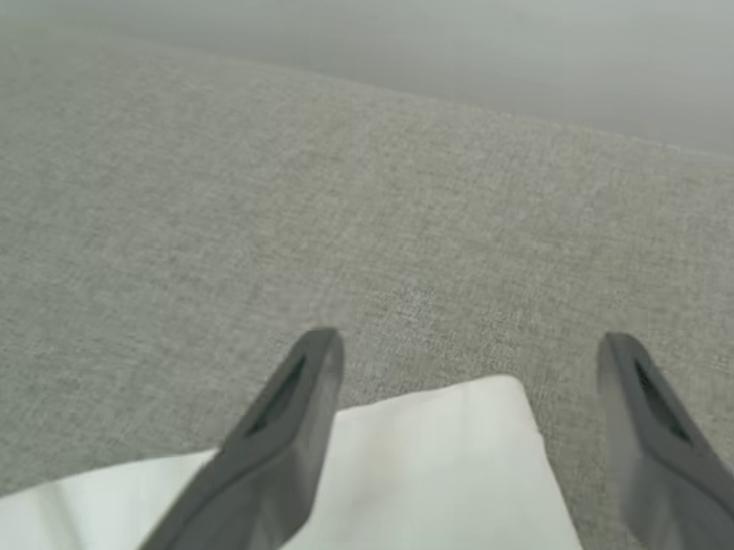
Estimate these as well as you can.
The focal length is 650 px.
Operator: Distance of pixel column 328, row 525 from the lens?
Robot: 6.5 in.
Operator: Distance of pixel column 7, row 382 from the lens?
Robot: 7.9 in.
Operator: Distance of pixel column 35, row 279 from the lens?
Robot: 8.5 in.
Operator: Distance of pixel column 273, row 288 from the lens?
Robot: 8.0 in.
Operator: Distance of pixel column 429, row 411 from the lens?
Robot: 6.9 in.
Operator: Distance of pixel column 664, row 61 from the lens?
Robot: 17.8 in.
